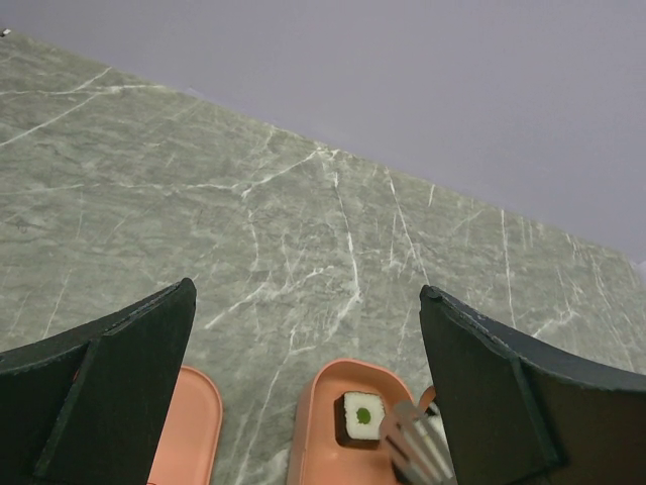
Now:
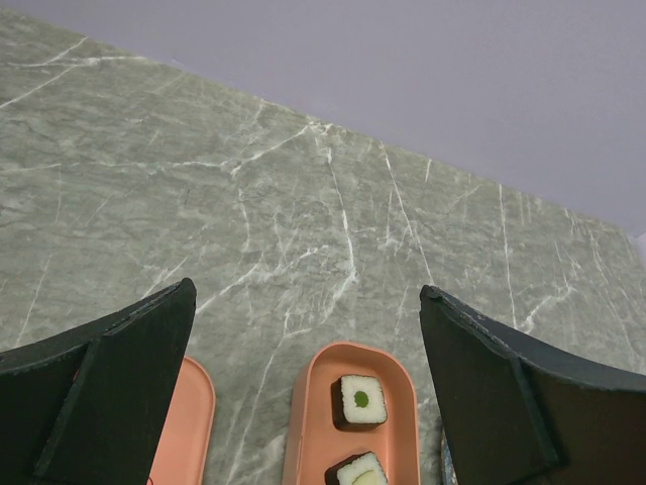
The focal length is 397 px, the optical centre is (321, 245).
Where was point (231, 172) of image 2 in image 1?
[242, 194]
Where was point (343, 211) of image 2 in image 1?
[348, 233]
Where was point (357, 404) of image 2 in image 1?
[360, 421]
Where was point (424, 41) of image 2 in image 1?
[427, 74]
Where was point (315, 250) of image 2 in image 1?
[321, 270]
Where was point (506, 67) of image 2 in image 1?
[505, 98]
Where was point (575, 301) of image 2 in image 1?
[577, 325]
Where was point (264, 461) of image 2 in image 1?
[268, 474]
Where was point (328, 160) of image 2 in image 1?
[335, 184]
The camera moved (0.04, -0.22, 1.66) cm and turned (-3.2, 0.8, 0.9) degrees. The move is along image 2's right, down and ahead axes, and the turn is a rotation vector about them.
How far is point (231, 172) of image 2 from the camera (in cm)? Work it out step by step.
Match in image 1: (242, 194)
Lens distortion: small
Without the rotation = (242, 194) rotated by (3.2, -0.8, -0.9) degrees = (235, 172)
Disparity in x = 235 - 231 = 4 px, too small to triangulate
Estimated depth ≈ 45.8 cm
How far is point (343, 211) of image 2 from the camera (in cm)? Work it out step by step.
Match in image 1: (348, 233)
Lens distortion: small
Without the rotation = (348, 233) rotated by (3.2, -0.8, -0.9) degrees = (342, 210)
Disparity in x = 342 - 343 = -1 px, too small to triangulate
Estimated depth ≈ 49.6 cm
